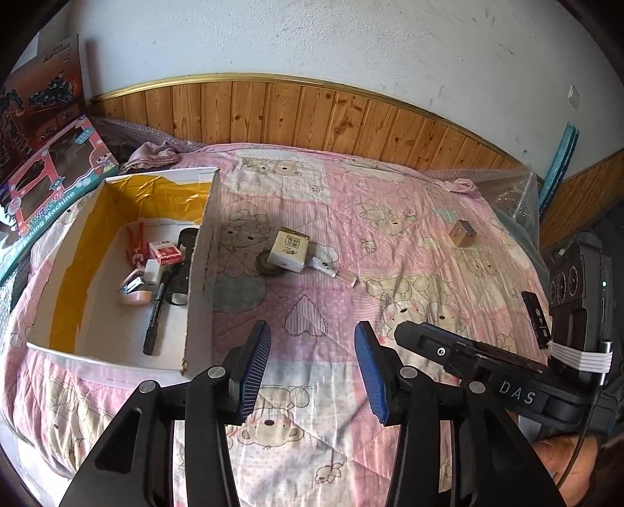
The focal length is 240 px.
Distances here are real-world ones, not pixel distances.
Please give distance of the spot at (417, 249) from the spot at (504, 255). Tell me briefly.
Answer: Somewhere around 14.2 inches.
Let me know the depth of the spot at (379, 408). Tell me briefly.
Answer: The depth is 2.7 inches.
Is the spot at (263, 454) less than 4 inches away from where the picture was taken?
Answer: no
